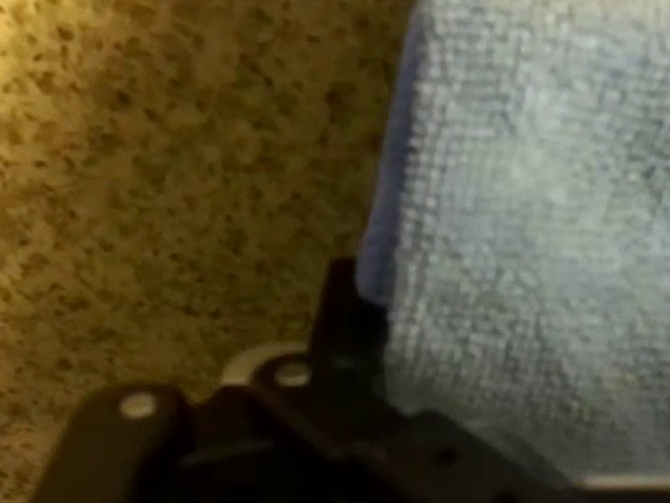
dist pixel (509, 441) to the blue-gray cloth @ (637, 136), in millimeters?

54 millimeters

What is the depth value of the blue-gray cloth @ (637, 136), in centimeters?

12.0 centimeters

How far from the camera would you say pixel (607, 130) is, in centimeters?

12.1 centimeters

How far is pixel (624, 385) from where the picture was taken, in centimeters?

13.6 centimeters

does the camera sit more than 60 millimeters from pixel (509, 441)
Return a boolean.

True

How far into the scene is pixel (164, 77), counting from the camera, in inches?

6.9 inches

